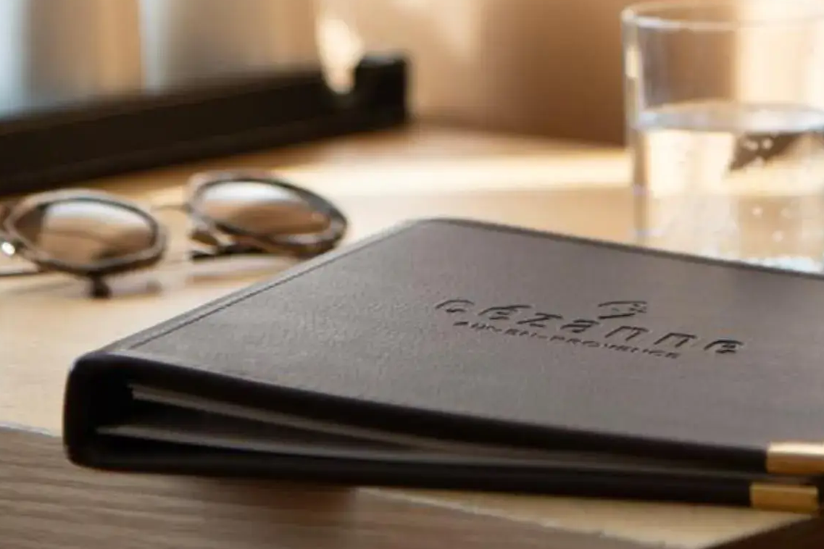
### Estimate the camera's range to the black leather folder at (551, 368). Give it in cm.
The depth is 116.1 cm.

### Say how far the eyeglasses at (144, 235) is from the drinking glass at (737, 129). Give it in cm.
Best guess: 21.5 cm.

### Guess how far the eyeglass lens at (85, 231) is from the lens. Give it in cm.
135.7 cm, roughly.

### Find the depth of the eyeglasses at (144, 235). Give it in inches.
The eyeglasses at (144, 235) sits about 53.7 in away.

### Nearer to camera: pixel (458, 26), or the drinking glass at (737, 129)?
It looks like the drinking glass at (737, 129) is nearer.

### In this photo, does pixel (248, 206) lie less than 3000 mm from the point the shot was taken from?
Yes

